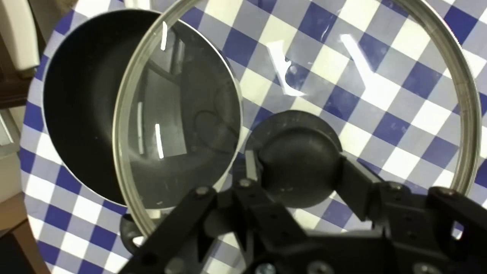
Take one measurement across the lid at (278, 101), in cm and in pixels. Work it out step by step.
Real size ≈ 24.4 cm
Edges: (113, 124), (472, 76)
Size in pixels = √((472 - 113)² + (124 - 76)²) = 362 px
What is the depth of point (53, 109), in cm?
35.2
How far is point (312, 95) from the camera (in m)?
0.418
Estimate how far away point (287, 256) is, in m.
0.076
